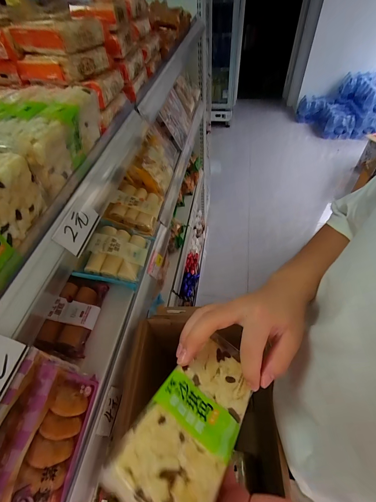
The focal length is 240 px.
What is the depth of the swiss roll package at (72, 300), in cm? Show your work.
Endpoints: (87, 280), (58, 356)
True size ≈ 16.6 cm
Size in the image = √((87 − 58)² + (356 − 280)²) = 81 px
Distance = focal length × true size / size in the image = 240 × 16.6 / 81 = 49.2 cm
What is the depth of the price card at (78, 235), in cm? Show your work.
Endpoints: (90, 208), (64, 248)
True size ≈ 5.7 cm
Size in the image = √((90 − 64)² + (248 − 208)²) = 48 px
Distance = focal length × true size / size in the image = 240 × 5.7 / 48 = 28.5 cm
